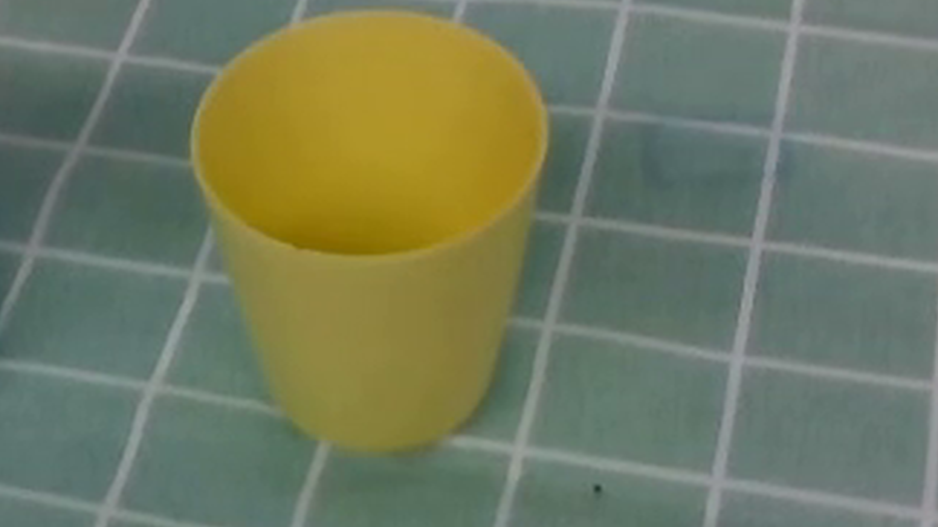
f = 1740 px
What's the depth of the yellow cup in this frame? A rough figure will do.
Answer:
The yellow cup sits about 0.45 m away.
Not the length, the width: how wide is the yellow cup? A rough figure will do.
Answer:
0.07 m wide.
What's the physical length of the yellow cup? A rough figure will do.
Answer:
I'd guess 0.10 m.
